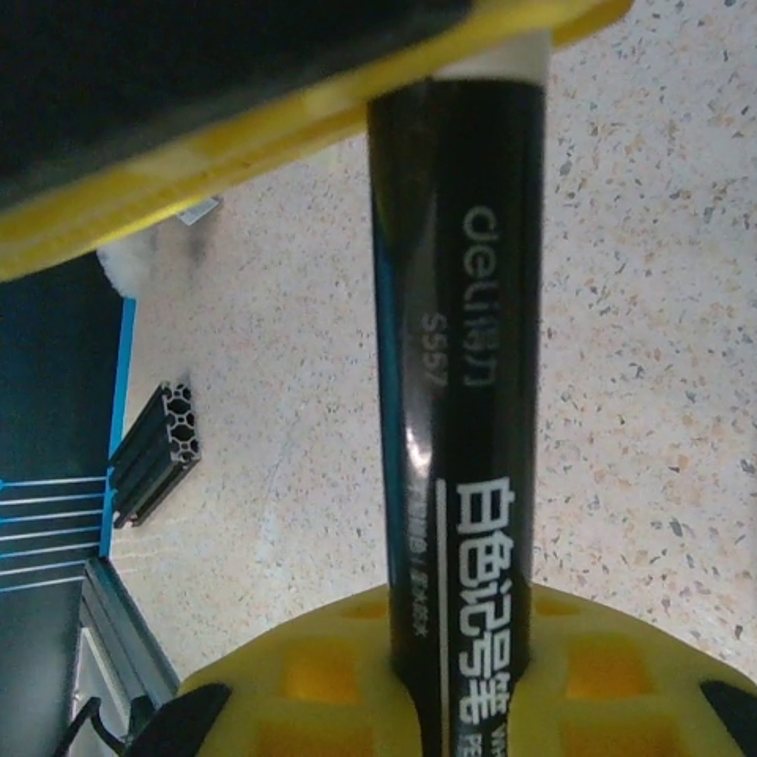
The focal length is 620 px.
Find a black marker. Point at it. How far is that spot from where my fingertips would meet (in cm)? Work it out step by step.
Where the fingertips would meet: pixel (464, 614), depth ≈ 9.3 cm
Black marker: pixel (454, 137), depth ≈ 4.8 cm
Forward = object depth - fingertip depth = 4.8 - 9.3 = -4.5 cm
Right of the fingertips ≈ -0.1 cm
Down from the fingertips ≈ -5.4 cm
Distance = sqrt(forward^2 + right^2 + down^2) = sqrt((-4.5)^2 + (-0.1)^2 + (-5.4)^2) = 7.0 cm
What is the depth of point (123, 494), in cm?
49.6
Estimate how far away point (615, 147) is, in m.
0.19
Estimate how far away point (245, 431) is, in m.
0.37
